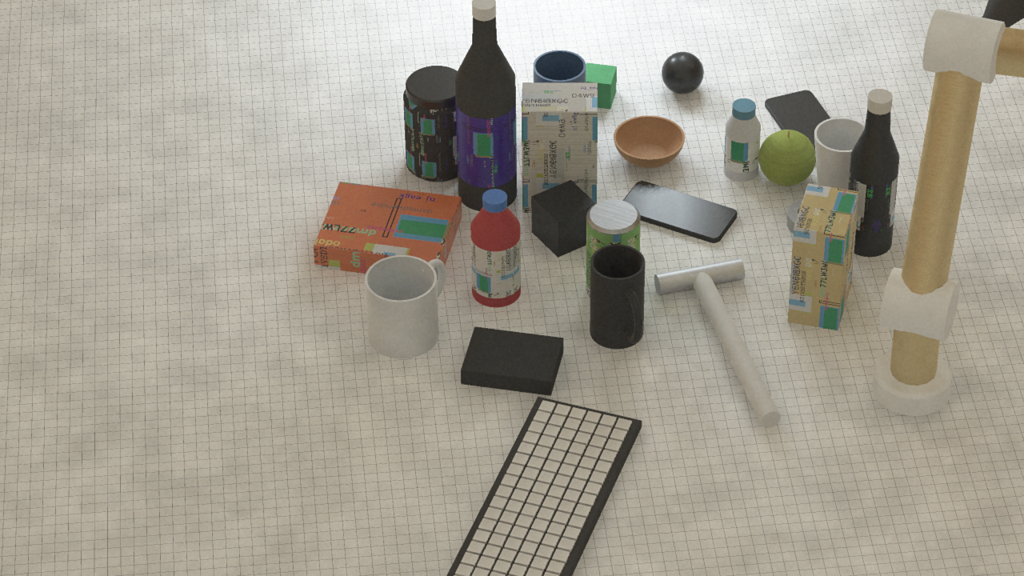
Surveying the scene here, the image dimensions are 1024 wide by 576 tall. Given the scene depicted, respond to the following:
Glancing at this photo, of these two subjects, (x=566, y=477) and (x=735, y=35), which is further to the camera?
(x=735, y=35)

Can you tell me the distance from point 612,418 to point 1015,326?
20.84 inches

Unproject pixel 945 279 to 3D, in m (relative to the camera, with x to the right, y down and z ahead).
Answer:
(0.502, -0.010, 3.611)

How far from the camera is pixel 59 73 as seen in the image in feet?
13.88

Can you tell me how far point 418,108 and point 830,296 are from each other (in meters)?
0.59

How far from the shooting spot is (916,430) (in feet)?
12.07

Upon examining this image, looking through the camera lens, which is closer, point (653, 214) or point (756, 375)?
point (756, 375)

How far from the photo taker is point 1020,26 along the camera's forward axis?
429.0 centimetres

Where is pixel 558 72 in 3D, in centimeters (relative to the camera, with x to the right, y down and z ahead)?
(6.1, -28.3, 409.4)

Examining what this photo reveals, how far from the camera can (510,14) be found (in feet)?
14.18

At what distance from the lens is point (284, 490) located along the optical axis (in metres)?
3.61

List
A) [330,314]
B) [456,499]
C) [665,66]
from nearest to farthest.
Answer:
[456,499], [330,314], [665,66]

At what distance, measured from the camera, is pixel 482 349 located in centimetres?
376.0

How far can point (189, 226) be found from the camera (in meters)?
3.98

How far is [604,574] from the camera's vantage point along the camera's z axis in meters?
3.51

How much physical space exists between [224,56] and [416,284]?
609 millimetres

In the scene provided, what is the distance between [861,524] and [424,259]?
66.8cm
